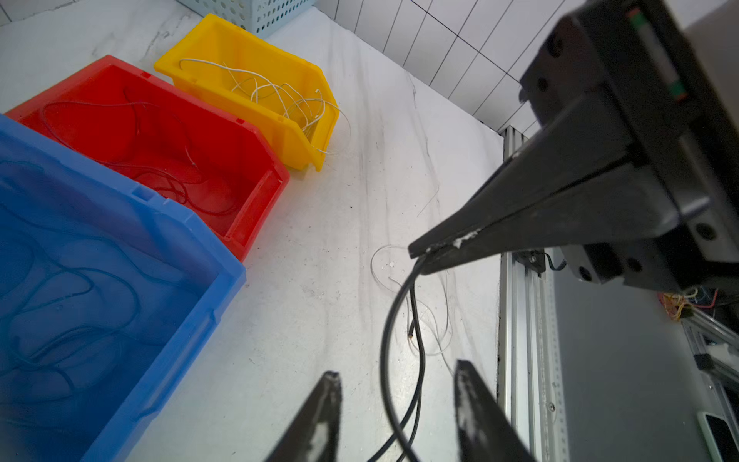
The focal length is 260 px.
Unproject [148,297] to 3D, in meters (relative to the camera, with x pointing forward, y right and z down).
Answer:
(0.233, -0.210, 0.055)

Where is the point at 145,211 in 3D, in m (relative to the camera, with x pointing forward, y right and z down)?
(0.177, -0.162, -0.013)

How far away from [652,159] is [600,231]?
0.022 m

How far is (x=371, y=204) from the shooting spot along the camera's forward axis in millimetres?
384

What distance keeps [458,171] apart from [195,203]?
425 mm

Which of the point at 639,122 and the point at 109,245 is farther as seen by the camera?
the point at 109,245

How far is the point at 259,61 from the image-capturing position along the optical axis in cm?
33.2

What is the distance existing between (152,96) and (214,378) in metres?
0.259

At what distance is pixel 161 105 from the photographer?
10.26 inches

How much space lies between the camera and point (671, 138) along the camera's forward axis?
0.215 ft

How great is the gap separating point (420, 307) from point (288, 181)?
8.82 inches

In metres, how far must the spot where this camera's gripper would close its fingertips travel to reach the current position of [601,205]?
0.089

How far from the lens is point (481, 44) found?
57.4cm

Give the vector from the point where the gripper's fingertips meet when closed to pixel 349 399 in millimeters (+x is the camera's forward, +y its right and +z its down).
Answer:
(170, -34, 110)

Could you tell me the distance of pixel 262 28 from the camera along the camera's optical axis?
1.395ft

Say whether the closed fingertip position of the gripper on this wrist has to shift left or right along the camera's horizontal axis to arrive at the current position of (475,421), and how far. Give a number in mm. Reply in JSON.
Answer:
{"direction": "right", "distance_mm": 25}

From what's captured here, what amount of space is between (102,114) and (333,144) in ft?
0.810

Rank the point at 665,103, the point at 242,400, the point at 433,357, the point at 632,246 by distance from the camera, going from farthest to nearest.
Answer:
the point at 433,357
the point at 242,400
the point at 632,246
the point at 665,103

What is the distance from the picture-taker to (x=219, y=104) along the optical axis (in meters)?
0.274

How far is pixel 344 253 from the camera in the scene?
332mm

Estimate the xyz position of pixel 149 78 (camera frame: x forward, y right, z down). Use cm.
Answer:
(24.5, -22.0, -13.5)

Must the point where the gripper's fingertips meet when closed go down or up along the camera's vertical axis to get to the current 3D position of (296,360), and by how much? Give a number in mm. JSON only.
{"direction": "down", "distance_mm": 70}

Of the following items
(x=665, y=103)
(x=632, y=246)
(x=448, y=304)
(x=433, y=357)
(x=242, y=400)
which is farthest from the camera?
(x=448, y=304)

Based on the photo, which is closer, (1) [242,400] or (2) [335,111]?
(1) [242,400]

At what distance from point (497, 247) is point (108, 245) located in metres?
0.325

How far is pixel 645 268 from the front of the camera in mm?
85
